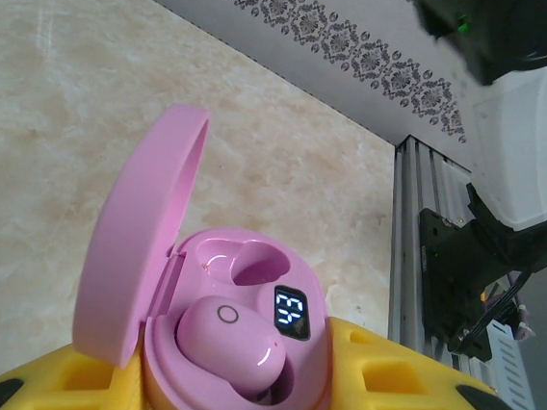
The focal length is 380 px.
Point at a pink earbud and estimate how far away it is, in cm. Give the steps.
Location: (227, 345)
Edge pixels: (186, 311), (279, 374)
Size in the image = √((279 − 186)² + (374 − 311)²) = 112 px
Real size ≈ 2.0 cm
Distance = focal length × real size ÷ size in the image = 380 × 2.0 ÷ 112 = 6.8 cm
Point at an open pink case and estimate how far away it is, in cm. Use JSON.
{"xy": [186, 280], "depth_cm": 8.6}
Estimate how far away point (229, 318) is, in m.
0.070
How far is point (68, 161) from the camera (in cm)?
32.2
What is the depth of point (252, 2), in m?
0.631
